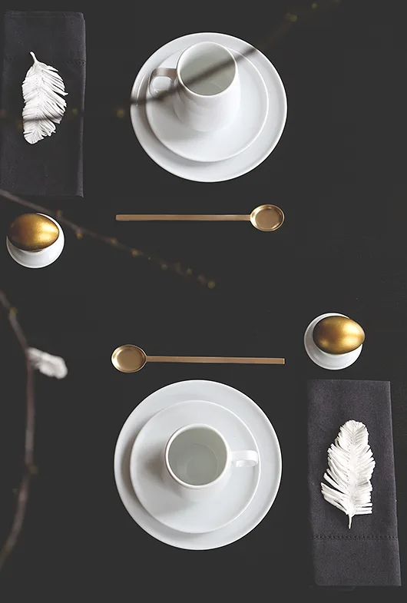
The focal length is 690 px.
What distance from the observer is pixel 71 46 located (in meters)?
1.05

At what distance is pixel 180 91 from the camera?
94cm

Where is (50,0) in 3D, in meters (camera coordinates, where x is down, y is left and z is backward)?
(-0.48, 0.25, -1.11)

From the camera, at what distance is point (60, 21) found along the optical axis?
3.49 feet

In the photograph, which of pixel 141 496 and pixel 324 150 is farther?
pixel 324 150

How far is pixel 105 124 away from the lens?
1053 mm

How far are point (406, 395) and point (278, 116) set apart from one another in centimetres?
45

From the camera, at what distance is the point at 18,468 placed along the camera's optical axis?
3.09 ft

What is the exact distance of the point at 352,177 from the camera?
3.44 ft

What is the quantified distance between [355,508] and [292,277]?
331 millimetres

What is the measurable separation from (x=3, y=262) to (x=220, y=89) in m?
0.41

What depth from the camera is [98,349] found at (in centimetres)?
99

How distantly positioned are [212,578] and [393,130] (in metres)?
0.70

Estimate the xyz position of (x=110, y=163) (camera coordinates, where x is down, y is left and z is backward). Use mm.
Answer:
(-209, 140, -1043)

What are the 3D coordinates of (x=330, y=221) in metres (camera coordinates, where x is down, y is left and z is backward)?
(-0.12, -0.19, -1.03)

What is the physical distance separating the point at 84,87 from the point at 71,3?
0.54 feet

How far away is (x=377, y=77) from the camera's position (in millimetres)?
1087

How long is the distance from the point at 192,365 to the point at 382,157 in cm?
43

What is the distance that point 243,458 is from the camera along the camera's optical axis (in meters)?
0.85
